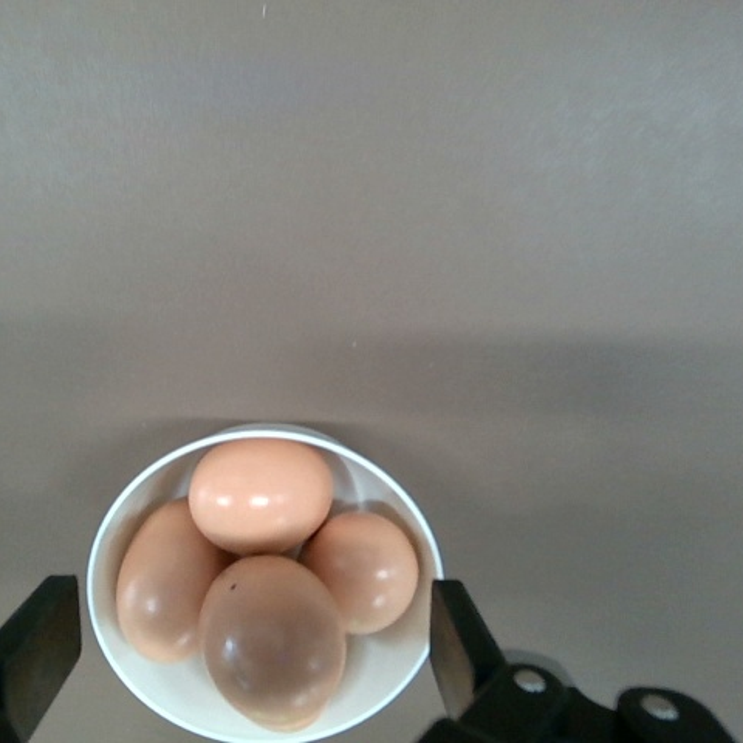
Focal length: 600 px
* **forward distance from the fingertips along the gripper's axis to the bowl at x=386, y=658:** 42 mm
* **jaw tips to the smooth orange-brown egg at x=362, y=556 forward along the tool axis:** 34 mm
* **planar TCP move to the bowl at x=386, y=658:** right: 42 mm, then down: 46 mm
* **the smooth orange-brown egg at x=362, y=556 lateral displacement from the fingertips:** right: 32 mm
